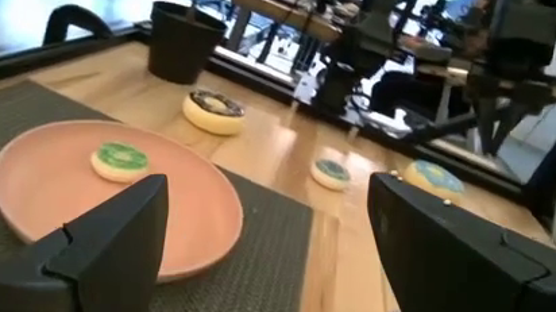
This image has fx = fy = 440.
Input: in this photo, which way does the white donut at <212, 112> have to slide to end up at the pink plate at <47, 184>: right or left?
Output: left
Input: With a forward move of 0.3 m, do the fingertips end up beyond where they'd be level with the pink plate at <47, 184>? Write 1 for yes and 0 for no.
Output: 1
Input: Does moving the pink plate at <47, 184> to where the white donut is mean moving it farther from the camera or closer to the camera?
Output: farther
Input: To put the white donut at the pink plate at <47, 184>, which way in the frame must it move? Answer with up or down.
Output: down
